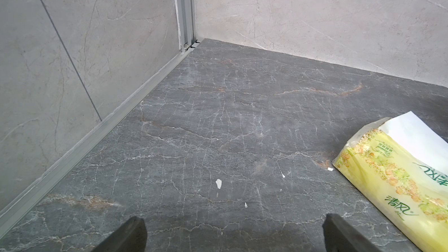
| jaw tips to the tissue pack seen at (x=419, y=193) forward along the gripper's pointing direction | 5 cm |
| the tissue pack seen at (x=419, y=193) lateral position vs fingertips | 15 cm right |
